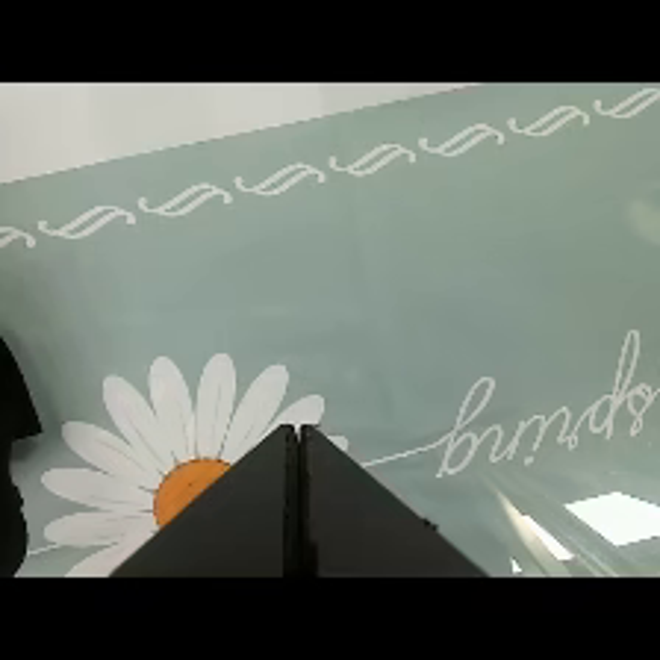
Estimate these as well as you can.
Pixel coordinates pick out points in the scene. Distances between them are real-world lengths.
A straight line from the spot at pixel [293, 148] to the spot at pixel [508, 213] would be 86mm long.
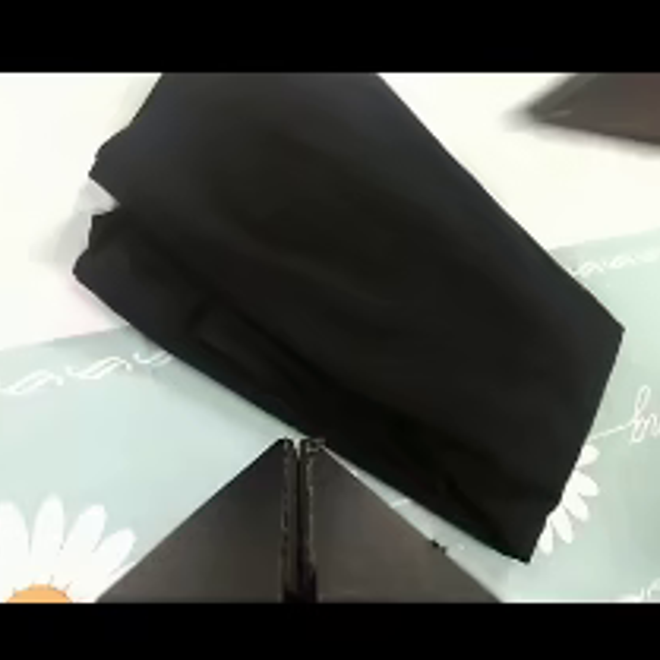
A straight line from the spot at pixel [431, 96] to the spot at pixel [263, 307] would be 202mm long.
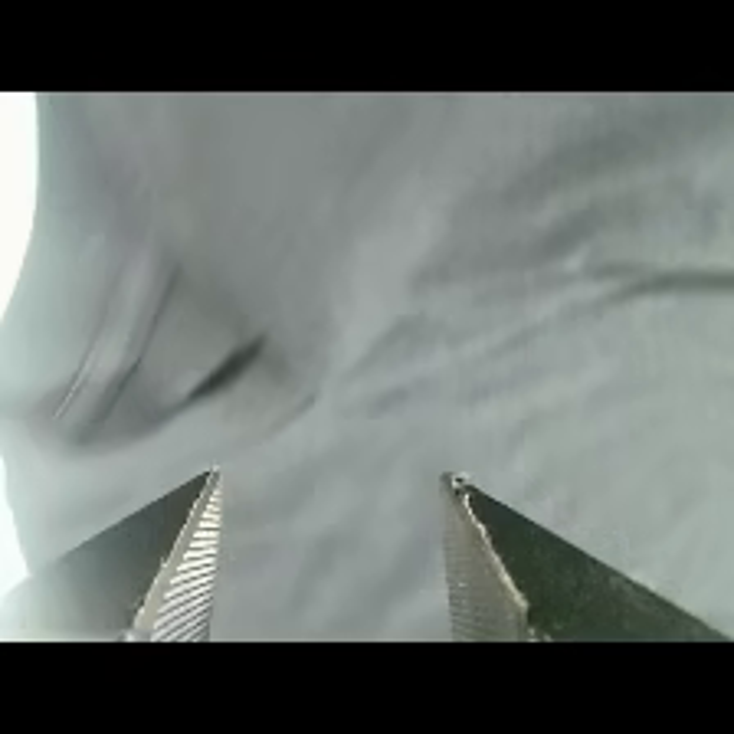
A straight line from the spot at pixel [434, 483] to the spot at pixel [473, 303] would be 64mm long.
